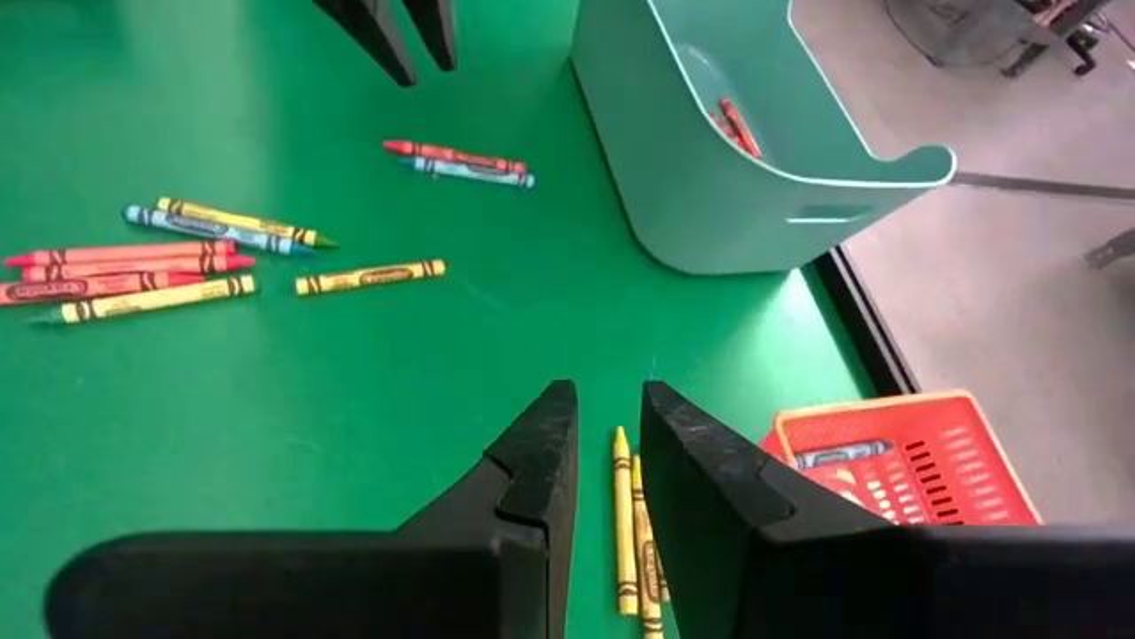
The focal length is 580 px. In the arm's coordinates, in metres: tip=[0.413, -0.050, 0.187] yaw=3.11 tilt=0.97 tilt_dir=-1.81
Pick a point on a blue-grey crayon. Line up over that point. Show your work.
Blue-grey crayon: at (148, 215)
Spot straight below the gripper: (470, 573)
Gap right in the picture ≈ -0.180 m
Gap up in the picture ≈ 0.155 m
Picture right, in the arm's axes = (cos(yaw), sin(yaw)) = (cos(3.11), sin(3.11)) = (-1.000, 0.032)
Picture up, in the arm's axes = (-sin(yaw), cos(yaw)) = (-0.032, -1.000)
Move = gap right · picture right + gap up · picture up = -0.180 · (-1.000, 0.032) + 0.155 · (-0.032, -1.000) = (0.175, -0.161) m
Goal = tip + move = (0.413, -0.050) + (0.175, -0.161) = (0.588, -0.211) m
Length of the move = √(0.175² + (-0.161)²) = 0.238 m
Lined up already (within 0.02 m)? 0.238 ≥ 0.02, so no
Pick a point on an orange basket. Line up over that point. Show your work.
Orange basket: at (905, 451)
Spot straight below the gripper: (470, 573)
Gap right in the picture ≈ 0.274 m
Gap up in the picture ≈ 0.083 m
Picture right, in the arm's axes = (cos(yaw), sin(yaw)) = (cos(3.11), sin(3.11)) = (-1.000, 0.032)
Picture up, in the arm's axes = (-sin(yaw), cos(yaw)) = (-0.032, -1.000)
Move = gap right · picture right + gap up · picture up = 0.274 · (-1.000, 0.032) + 0.083 · (-0.032, -1.000) = (-0.277, -0.074) m
Goal = tip + move = (0.413, -0.050) + (-0.277, -0.074) = (0.136, -0.124) m
Length of the move = √((-0.277)² + (-0.074)²) = 0.287 m
Lined up already (within 0.02 m)? 0.287 ≥ 0.02, so no
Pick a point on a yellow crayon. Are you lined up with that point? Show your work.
Yellow crayon: at (313, 284)
Spot straight below the gripper: (470, 573)
Gap right in the picture ≈ -0.095 m
Gap up in the picture ≈ 0.132 m
Picture right, in the arm's axes = (cos(yaw), sin(yaw)) = (cos(3.11), sin(3.11)) = (-1.000, 0.032)
Picture up, in the arm's axes = (-sin(yaw), cos(yaw)) = (-0.032, -1.000)
Move = gap right · picture right + gap up · picture up = -0.095 · (-1.000, 0.032) + 0.132 · (-0.032, -1.000) = (0.091, -0.135) m
Goal = tip + move = (0.413, -0.050) + (0.091, -0.135) = (0.504, -0.185) m
Length of the move = √(0.091² + (-0.135)²) = 0.163 m
Lined up (within 0.02 m)? 0.163 ≥ 0.02, so no
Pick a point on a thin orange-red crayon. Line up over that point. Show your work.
Thin orange-red crayon: at (403, 148)
Spot straight below the gripper: (470, 573)
Gap right in the picture ≈ -0.066 m
Gap up in the picture ≈ 0.241 m
Picture right, in the arm's axes = (cos(yaw), sin(yaw)) = (cos(3.11), sin(3.11)) = (-1.000, 0.032)
Picture up, in the arm's axes = (-sin(yaw), cos(yaw)) = (-0.032, -1.000)
Move = gap right · picture right + gap up · picture up = -0.066 · (-1.000, 0.032) + 0.241 · (-0.032, -1.000) = (0.058, -0.243) m
Goal = tip + move = (0.413, -0.050) + (0.058, -0.243) = (0.471, -0.293) m
Length of the move = √(0.058² + (-0.243)²) = 0.250 m
Lined up already (within 0.02 m)? 0.250 ≥ 0.02, so no
